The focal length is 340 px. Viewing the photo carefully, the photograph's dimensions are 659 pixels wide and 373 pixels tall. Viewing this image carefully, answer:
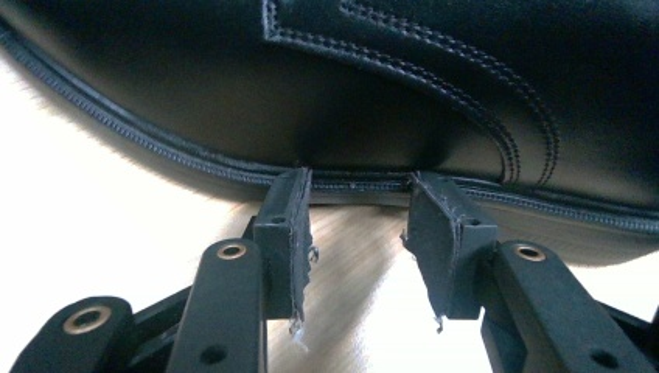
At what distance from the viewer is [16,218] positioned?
0.116m

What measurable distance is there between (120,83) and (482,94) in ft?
0.343

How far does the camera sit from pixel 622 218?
0.125 metres

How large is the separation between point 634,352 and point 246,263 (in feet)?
0.213

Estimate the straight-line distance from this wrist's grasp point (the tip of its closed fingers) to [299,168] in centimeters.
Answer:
2.4

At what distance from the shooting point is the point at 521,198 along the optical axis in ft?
0.376

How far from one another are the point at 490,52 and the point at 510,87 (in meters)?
0.011

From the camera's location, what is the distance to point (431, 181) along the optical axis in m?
0.097

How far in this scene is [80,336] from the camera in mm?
53

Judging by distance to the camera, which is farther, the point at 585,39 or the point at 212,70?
the point at 212,70

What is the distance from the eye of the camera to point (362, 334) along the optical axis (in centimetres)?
13.1

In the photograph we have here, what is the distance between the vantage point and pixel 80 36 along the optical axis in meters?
0.105

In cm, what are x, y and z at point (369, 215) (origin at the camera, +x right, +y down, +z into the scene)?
(1.8, 1.3, 15.0)

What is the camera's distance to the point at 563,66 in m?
0.092

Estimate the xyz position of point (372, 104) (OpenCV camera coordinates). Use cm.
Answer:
(1.3, -2.6, 10.7)

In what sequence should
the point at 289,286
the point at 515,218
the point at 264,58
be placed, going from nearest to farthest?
1. the point at 289,286
2. the point at 264,58
3. the point at 515,218

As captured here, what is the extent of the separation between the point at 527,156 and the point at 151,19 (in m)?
0.122

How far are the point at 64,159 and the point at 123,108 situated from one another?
5.0cm

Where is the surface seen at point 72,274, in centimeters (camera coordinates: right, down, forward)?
(-8.6, 2.9, 11.2)

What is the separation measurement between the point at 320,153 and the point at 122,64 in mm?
71

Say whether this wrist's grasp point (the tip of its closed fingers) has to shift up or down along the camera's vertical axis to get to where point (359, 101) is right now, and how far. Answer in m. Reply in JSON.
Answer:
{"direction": "up", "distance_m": 0.034}

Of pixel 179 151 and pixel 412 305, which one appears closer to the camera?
pixel 179 151

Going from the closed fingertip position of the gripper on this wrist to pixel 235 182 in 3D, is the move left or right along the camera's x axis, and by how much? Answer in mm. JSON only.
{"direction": "left", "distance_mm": 41}

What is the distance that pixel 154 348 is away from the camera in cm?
6.1

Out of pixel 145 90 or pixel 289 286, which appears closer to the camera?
pixel 289 286

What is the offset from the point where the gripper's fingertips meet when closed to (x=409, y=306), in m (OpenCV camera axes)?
(0.024, 0.042, 0.026)

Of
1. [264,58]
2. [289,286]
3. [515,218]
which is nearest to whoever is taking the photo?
[289,286]
